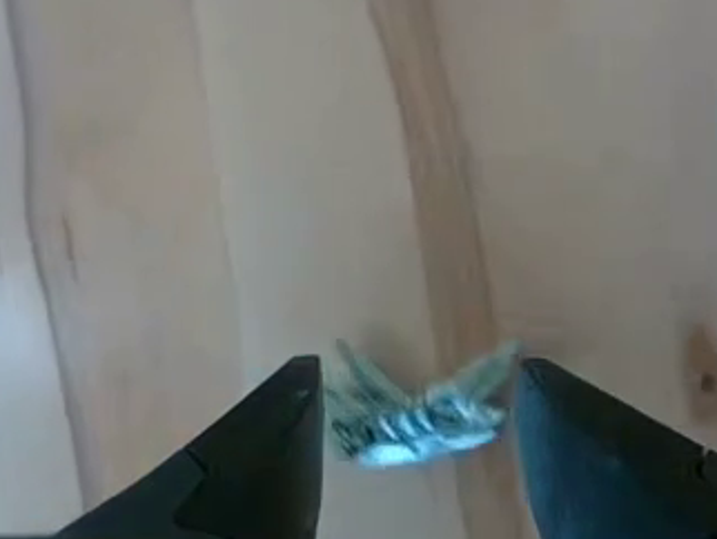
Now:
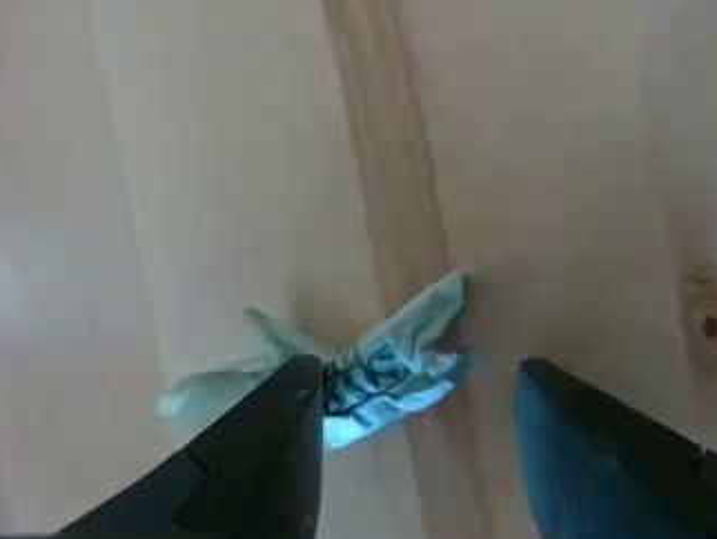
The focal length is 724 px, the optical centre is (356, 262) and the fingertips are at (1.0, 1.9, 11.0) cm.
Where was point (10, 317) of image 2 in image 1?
[121, 340]
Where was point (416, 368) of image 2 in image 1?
[469, 415]
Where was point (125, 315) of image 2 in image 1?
[220, 344]
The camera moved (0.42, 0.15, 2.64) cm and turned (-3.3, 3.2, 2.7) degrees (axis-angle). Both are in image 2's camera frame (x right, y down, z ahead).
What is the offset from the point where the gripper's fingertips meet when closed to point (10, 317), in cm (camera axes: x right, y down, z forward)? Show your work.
Match in image 1: (121, 340)
Lens distortion: small
Without the rotation = (121, 340) rotated by (3.3, -3.2, -2.7) degrees = (80, 311)
Shift in x = 80 - 10 = 70 px
Pixels from centre = 80 - 356 = -276 px
Depth = (focal length * move right - pixels from centre * move ahead) / shift = (724 * 0.42 - (-276) * 2.64) / 70 = (304.08 - (-728.64)) / 70 = 1032.72 / 70 = 14.8 cm
Right of the camera = (x - centre x) * depth / focal length = (10 - 356) * 14.8 / 724 = -7.1 cm
Down from the camera = (y - centre y) * depth / focal length = (317 - 262) * 14.8 / 724 = 1.1 cm
From the fingertips = (right, down, depth) - fingertips = (-7.1, 1.1, 14.8) - (1.0, 1.9, 11.0) = (-8.1, -0.8, 3.8) cm
Between the fingers? no
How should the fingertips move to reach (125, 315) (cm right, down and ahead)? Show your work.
Match in image 1: (220, 344)
Lens distortion: small
Without the rotation = (220, 344) rotated by (3.3, -3.2, -2.7) degrees = (182, 310)
Shift in x = 182 - 125 = 57 px
Pixels from centre = 182 - 356 = -174 px
Depth = (focal length * move right - pixels from centre * move ahead) / shift = (724 * 0.42 - (-174) * 2.64) / 57 = (304.08 - (-459.36)) / 57 = 763.44 / 57 = 13.4 cm
Right of the camera = (x - centre x) * depth / focal length = (125 - 356) * 13.4 / 724 = -4.3 cm
Down from the camera = (y - centre y) * depth / focal length = (315 - 262) * 13.4 / 724 = 1.0 cm
From the fingertips = (right, down, depth) - fingertips = (-4.3, 1.0, 13.4) - (1.0, 1.9, 11.0) = (-5.3, -0.9, 2.4) cm
Between the fingers? no
